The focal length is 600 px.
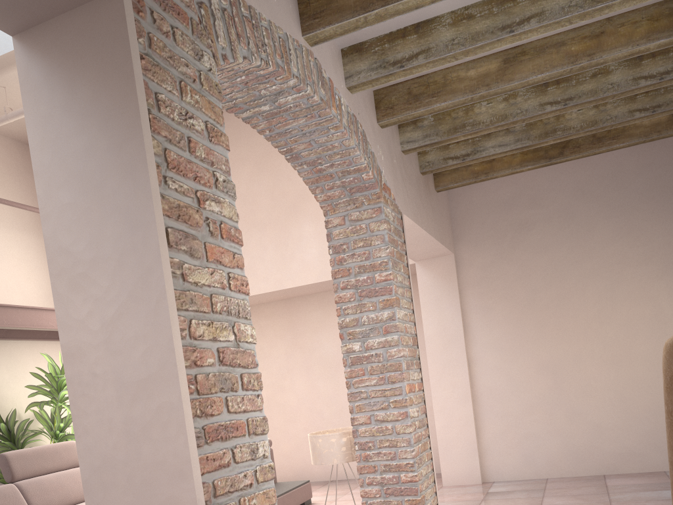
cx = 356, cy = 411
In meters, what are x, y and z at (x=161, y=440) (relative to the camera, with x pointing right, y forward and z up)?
(-0.53, 1.61, -0.08)

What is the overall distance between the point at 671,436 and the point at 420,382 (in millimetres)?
2256

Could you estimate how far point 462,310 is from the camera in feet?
19.0

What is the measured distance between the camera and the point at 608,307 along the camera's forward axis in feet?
17.6

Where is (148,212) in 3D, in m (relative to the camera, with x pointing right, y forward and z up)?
(-0.55, 1.56, 0.52)

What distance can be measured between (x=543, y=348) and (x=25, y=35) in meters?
4.77

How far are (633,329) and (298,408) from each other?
380cm

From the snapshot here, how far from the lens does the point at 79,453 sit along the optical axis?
5.63ft

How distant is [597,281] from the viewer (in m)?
5.36

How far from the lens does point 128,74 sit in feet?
5.05

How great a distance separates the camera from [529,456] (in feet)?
18.7

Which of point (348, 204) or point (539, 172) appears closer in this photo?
point (348, 204)

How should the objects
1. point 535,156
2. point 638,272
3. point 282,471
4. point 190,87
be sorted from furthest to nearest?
point 282,471, point 638,272, point 535,156, point 190,87

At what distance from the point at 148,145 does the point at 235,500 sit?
100cm

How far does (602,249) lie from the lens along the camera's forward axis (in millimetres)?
5324

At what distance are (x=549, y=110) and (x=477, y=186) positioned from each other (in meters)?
1.86

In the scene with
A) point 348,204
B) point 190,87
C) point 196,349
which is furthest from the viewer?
point 348,204

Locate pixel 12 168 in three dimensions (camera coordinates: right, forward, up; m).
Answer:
(-3.74, 6.48, 2.64)

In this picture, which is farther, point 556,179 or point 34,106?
point 556,179

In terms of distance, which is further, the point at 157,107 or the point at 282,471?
the point at 282,471

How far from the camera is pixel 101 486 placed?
5.58 feet

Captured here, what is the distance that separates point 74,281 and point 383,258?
7.43 ft

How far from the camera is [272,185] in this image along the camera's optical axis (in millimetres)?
6358
